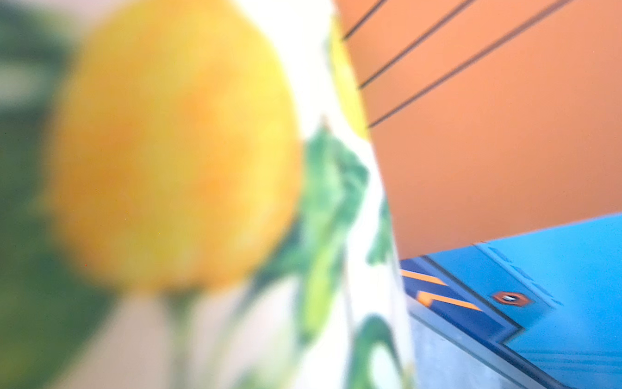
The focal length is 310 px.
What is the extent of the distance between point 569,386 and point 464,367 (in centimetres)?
30.5

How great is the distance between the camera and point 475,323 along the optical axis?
22.65 inches

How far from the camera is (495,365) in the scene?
0.607m

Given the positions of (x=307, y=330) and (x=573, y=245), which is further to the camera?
(x=573, y=245)

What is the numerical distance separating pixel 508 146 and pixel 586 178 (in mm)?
69

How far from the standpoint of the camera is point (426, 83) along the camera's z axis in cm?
23.9

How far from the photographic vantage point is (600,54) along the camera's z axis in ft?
0.659

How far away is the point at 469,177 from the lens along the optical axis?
31.0 cm

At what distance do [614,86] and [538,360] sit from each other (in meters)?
0.567

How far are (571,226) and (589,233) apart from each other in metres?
0.017

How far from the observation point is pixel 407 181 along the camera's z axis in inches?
13.13

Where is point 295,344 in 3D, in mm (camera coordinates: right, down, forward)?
(-7, 57, 137)

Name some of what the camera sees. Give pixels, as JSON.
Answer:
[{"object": "lemon skirt", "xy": [175, 143]}]

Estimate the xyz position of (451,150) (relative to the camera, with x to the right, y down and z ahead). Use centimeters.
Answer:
(12.2, -3.8, 28.7)

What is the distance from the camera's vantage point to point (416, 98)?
0.252 m

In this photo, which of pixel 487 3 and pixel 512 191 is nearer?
pixel 487 3

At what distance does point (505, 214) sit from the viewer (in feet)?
1.116

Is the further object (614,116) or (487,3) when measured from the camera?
(614,116)
